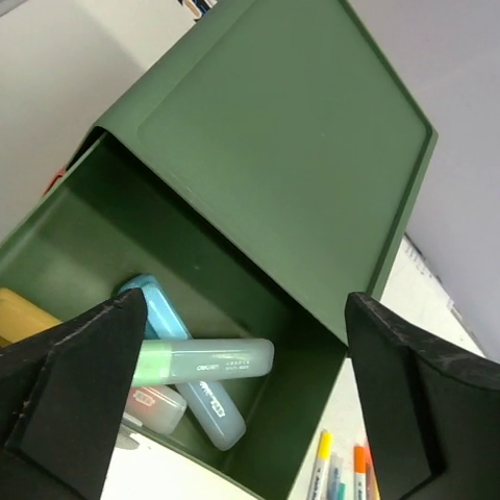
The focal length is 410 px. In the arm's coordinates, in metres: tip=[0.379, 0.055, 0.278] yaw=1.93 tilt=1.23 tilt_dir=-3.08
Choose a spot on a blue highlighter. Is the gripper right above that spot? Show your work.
Blue highlighter: at (211, 405)
Going straight down, the gripper lands at: (189, 308)
Gap right in the picture ≈ 0.050 m
Gap up in the picture ≈ -0.049 m
Picture right, in the arm's axes = (cos(yaw), sin(yaw)) = (cos(1.93), sin(1.93)) = (-0.352, 0.936)
Picture up, in the arm's axes = (-sin(yaw), cos(yaw)) = (-0.936, -0.352)
Move = gap right × picture right + gap up × picture up = 0.050 × (-0.352, 0.936) + (-0.049) × (-0.936, -0.352) = (0.028, 0.064) m
Goal = tip + move = (0.379, 0.055) + (0.028, 0.064) = (0.407, 0.119) m
Length of the move = √(0.028² + 0.064²) = 0.070 m
Lined up (within 0.02 m)? 0.070 ≥ 0.02, so no
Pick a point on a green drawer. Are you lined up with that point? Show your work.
Green drawer: at (251, 176)
Going straight down, the gripper lands at: (189, 308)
Gap right in the picture ≈ 0.029 m
Gap up in the picture ≈ 0.069 m
Picture right, in the arm's axes = (cos(yaw), sin(yaw)) = (cos(1.93), sin(1.93)) = (-0.352, 0.936)
Picture up, in the arm's axes = (-sin(yaw), cos(yaw)) = (-0.936, -0.352)
Move = gap right × picture right + gap up × picture up = 0.029 × (-0.352, 0.936) + 0.069 × (-0.936, -0.352) = (-0.075, 0.003) m
Goal = tip + move = (0.379, 0.055) + (-0.075, 0.003) = (0.304, 0.058) m
Length of the move = √((-0.075)² + 0.003²) = 0.075 m
Lined up (within 0.02 m)? 0.075 ≥ 0.02, so no
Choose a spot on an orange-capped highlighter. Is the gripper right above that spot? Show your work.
Orange-capped highlighter: at (3, 318)
Going straight down, the gripper lands at: (189, 308)
Gap right in the picture ≈ -0.063 m
Gap up in the picture ≈ -0.004 m
Picture right, in the arm's axes = (cos(yaw), sin(yaw)) = (cos(1.93), sin(1.93)) = (-0.352, 0.936)
Picture up, in the arm's axes = (-sin(yaw), cos(yaw)) = (-0.936, -0.352)
Move = gap right × picture right + gap up × picture up = -0.063 × (-0.352, 0.936) + (-0.004) × (-0.936, -0.352) = (0.026, -0.058) m
Goal = tip + move = (0.379, 0.055) + (0.026, -0.058) = (0.405, -0.003) m
Length of the move = √(0.026² + (-0.058)²) = 0.064 m
Lined up (within 0.02 m)? 0.064 ≥ 0.02, so no
